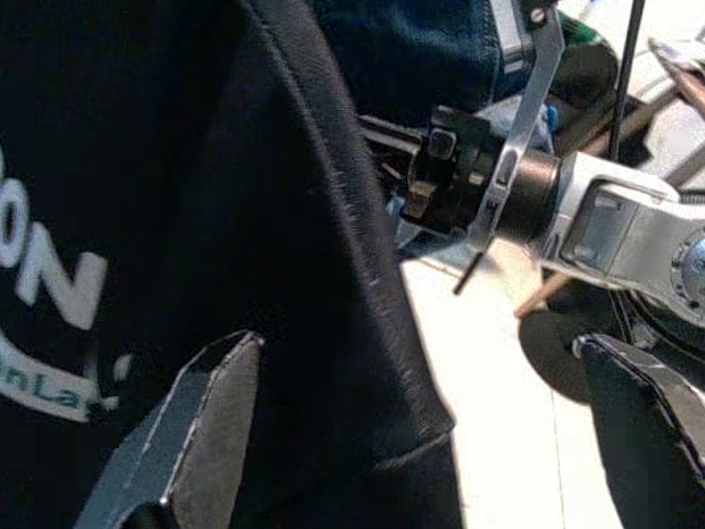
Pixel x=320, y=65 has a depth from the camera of 12.1 centimeters.
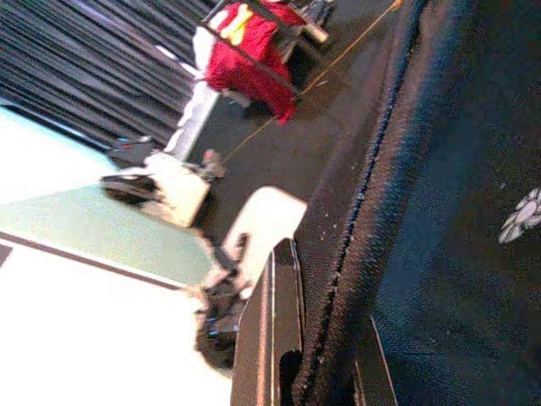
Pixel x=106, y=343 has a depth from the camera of 85.9 centimeters.
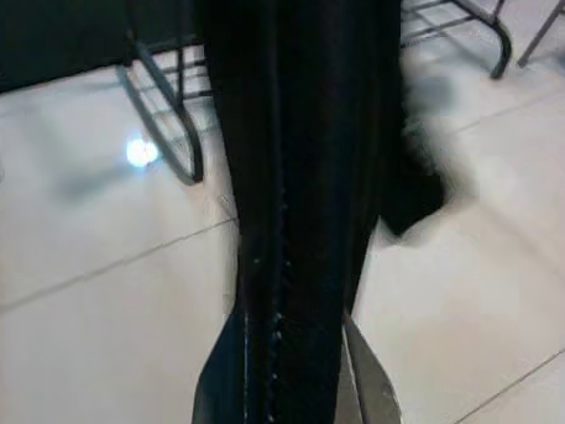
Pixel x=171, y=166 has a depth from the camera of 106.3 centimeters.
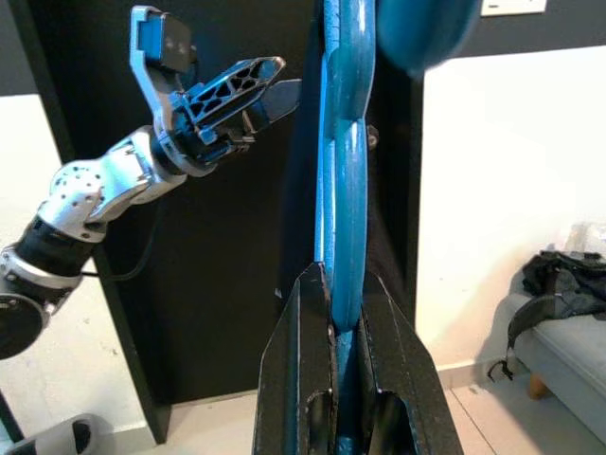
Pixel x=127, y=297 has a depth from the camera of 97.1 centimeters.
